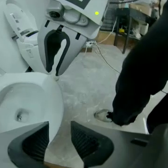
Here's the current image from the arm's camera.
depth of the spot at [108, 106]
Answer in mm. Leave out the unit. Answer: 674
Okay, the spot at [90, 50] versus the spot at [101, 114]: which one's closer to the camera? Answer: spot at [101, 114]
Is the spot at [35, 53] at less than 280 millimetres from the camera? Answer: no
